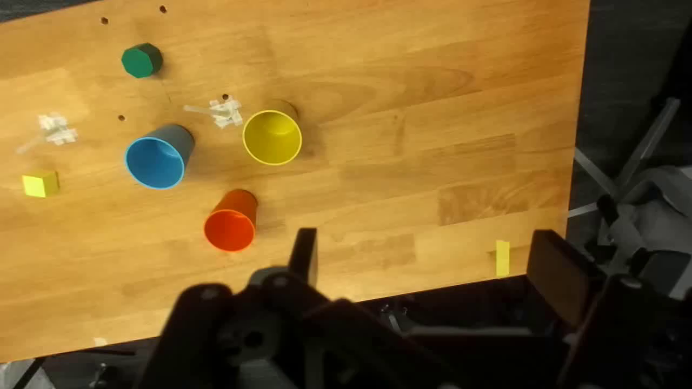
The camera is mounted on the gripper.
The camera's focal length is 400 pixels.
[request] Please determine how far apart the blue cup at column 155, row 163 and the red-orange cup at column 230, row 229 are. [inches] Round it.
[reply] around 6 in
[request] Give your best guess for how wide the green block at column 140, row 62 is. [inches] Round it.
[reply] around 2 in
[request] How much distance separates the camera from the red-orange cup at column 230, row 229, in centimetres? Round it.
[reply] around 63 cm
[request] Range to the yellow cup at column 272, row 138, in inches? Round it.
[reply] around 23 in
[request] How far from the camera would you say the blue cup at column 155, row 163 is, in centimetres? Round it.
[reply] around 59 cm
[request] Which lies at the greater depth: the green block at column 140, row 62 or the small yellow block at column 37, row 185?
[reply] the small yellow block
